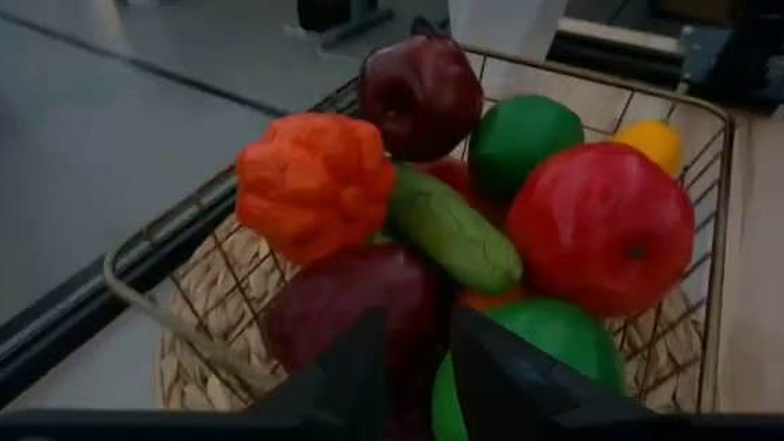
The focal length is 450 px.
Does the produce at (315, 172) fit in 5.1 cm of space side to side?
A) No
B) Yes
A) No
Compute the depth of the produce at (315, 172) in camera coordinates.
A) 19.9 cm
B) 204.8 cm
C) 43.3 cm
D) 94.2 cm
A) 19.9 cm
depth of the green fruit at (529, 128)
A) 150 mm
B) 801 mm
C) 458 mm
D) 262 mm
D) 262 mm
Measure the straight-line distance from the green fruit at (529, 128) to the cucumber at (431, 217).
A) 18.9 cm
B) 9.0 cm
B) 9.0 cm
